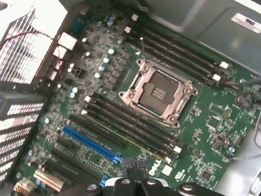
the depth at the empty processor socket at pixel (156,92)?
[1] 21 in [2] 12 in [3] 7 in
-> [2]
From the camera, how far is the motherboard at pixel (206,127)?
[1] 23 in [2] 12 in
-> [2]
Estimate how far the motherboard at pixel (206,127) lies from the empty processor socket at pixel (156,92) in the physical scene.
[1] 7 in [2] 4 in
-> [2]
checking depth order, the point at (215,116) or the point at (40,52) nearer the camera?
[1] the point at (215,116) [2] the point at (40,52)
-> [2]
How far does the camera sit from the point at (156,11)?
[1] 6 in [2] 11 in [3] 21 in [4] 40 in
-> [2]
in the picture how much farther away the point at (182,120) is than the point at (3,99)
[1] 4 in [2] 8 in
-> [1]
